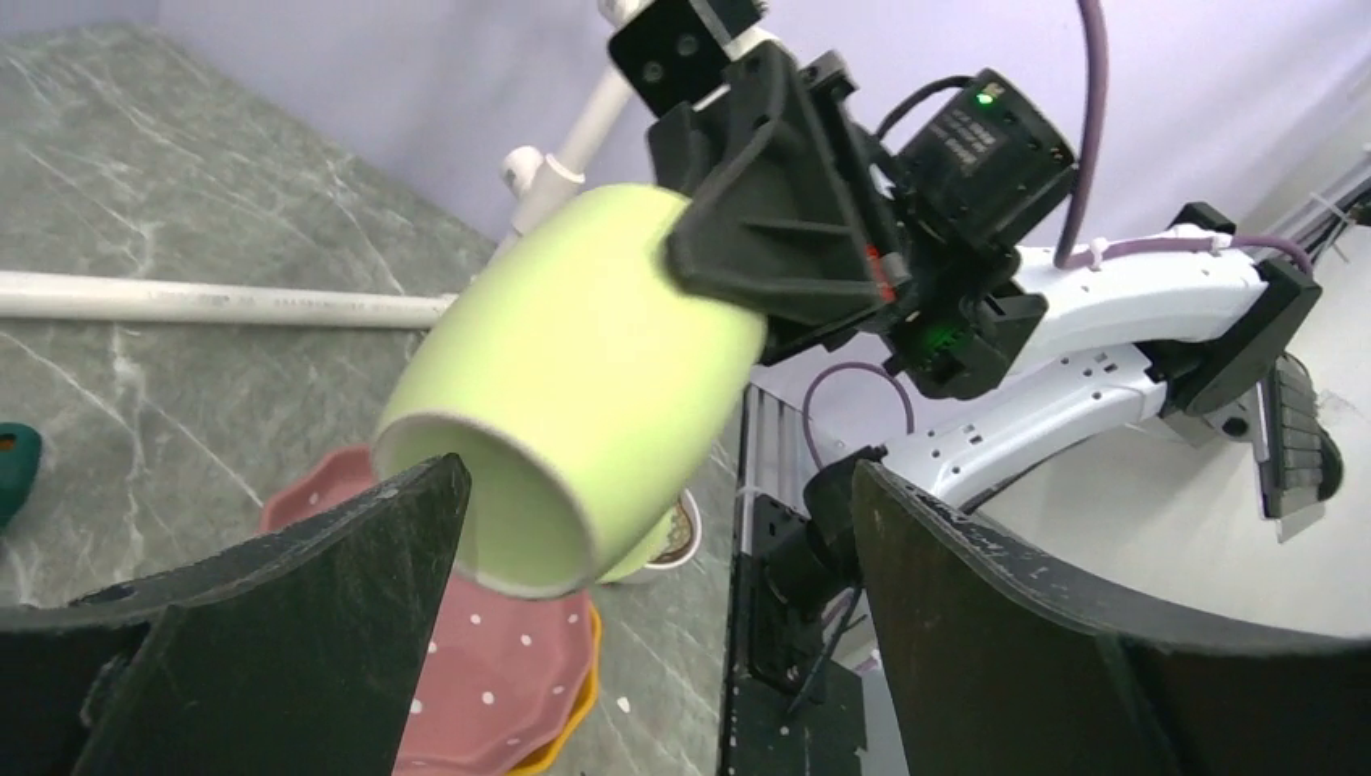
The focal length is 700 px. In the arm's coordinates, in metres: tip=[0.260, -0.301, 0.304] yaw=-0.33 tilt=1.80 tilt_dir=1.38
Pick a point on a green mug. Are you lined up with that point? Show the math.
Green mug: pixel (573, 380)
Where the gripper would land if lowered vertically: (644, 488)
Offset right in the picture: about -0.023 m
Offset up in the picture: about 0.009 m
Picture right, in the arm's axes = (cos(yaw), sin(yaw)) = (cos(-0.33), sin(-0.33)) = (0.946, -0.324)
Picture up, in the arm's axes = (-sin(yaw), cos(yaw)) = (0.324, 0.946)
Move = offset right * picture right + offset up * picture up = -0.023 * (0.946, -0.324) + 0.009 * (0.324, 0.946) = (-0.019, 0.016) m
Goal = tip + move = (0.260, -0.301) + (-0.019, 0.016) = (0.241, -0.285) m
Length of the move = sqrt((-0.019)^2 + 0.016^2) = 0.025 m
Lined up (within 0.02 m)? 0.025 >= 0.02, so no
